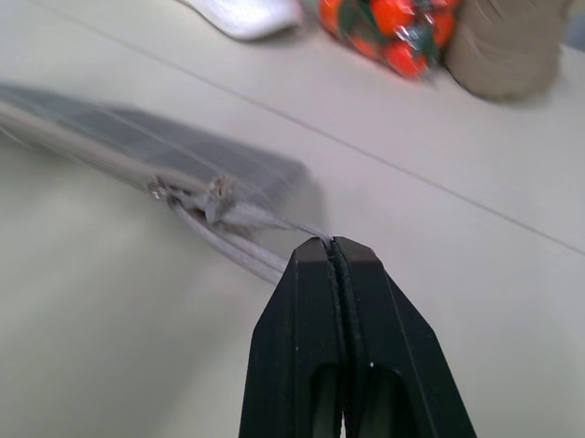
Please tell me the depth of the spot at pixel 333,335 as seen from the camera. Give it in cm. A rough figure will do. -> 6
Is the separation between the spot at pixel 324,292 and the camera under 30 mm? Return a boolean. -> false
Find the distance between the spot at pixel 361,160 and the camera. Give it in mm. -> 267
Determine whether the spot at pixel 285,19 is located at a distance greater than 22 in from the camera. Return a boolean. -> false
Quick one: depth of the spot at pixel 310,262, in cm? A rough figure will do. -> 8
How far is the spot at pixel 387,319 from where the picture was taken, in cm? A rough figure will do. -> 6
